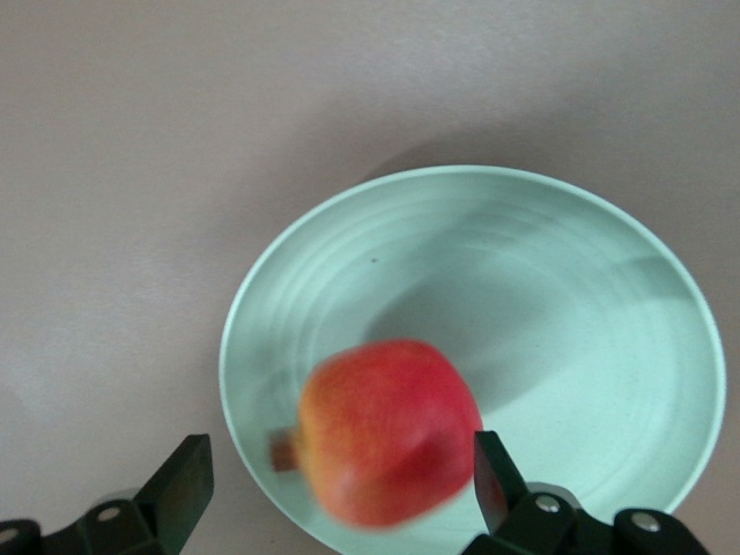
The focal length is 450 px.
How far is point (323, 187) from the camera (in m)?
0.214
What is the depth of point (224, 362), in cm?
21.8
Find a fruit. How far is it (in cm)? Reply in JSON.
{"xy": [378, 444], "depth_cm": 16.6}
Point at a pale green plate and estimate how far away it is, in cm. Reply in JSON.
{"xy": [576, 328], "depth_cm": 21.4}
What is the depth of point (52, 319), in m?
0.264
